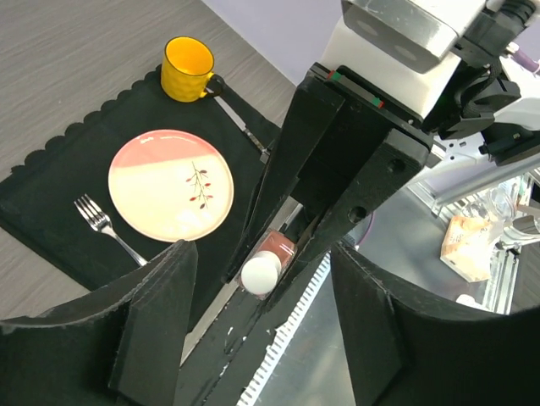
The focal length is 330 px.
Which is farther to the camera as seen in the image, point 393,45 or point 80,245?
point 80,245

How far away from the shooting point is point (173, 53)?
0.596 meters

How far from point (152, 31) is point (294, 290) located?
0.599 m

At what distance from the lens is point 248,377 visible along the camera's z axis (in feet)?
1.705

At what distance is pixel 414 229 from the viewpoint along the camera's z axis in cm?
78.2

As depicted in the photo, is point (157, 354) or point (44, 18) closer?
point (157, 354)

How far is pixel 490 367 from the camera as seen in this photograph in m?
0.048

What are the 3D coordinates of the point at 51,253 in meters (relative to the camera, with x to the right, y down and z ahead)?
(-0.313, 0.073, 0.471)

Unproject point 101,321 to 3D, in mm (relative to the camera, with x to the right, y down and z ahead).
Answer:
(-32, 22, 62)

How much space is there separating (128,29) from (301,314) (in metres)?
0.654

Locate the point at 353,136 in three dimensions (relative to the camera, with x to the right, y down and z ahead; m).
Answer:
(0.042, -0.034, 0.168)

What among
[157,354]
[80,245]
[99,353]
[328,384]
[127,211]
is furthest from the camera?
[328,384]

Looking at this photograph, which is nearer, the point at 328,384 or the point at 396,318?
the point at 396,318

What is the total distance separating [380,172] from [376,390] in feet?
0.316

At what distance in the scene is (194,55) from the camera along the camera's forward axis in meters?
0.617

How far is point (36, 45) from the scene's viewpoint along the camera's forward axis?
581mm

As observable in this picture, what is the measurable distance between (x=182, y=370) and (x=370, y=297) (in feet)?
1.583

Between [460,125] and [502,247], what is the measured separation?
2.565 ft

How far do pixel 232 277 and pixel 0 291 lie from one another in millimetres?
422

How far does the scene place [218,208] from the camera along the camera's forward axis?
590 mm

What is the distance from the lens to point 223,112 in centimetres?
68.0

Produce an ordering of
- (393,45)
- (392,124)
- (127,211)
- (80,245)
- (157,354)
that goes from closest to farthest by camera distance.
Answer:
(157,354), (393,45), (392,124), (80,245), (127,211)

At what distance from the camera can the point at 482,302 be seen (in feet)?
2.559
